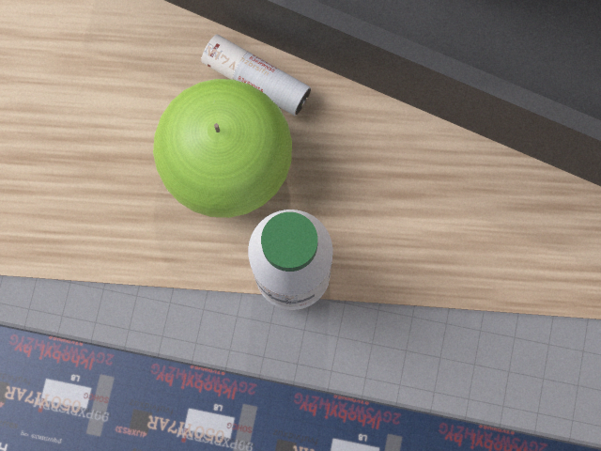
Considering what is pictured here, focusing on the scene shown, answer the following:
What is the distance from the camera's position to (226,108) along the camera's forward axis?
0.62m

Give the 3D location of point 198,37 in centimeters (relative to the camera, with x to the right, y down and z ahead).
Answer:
(-6.7, -12.3, 71.1)

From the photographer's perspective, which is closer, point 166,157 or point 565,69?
point 166,157

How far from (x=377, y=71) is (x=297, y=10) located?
6.8 centimetres

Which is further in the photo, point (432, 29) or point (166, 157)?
point (432, 29)

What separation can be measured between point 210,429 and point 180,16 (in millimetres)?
667

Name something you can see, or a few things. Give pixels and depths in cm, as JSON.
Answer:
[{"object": "battery", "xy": [255, 73], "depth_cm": 68.4}]

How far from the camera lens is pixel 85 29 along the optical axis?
0.71 metres

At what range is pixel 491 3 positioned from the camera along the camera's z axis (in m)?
0.71

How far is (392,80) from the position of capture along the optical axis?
672 mm

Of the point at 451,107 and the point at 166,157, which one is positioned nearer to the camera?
the point at 166,157

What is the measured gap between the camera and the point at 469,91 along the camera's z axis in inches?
24.96

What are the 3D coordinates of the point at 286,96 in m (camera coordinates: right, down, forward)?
(-0.009, -0.081, 0.682)

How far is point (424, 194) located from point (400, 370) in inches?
4.40

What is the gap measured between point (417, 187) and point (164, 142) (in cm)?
16.6

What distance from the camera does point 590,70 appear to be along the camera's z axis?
2.300 feet

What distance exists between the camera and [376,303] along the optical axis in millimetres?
677

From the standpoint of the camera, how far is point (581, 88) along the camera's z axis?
2.293 ft
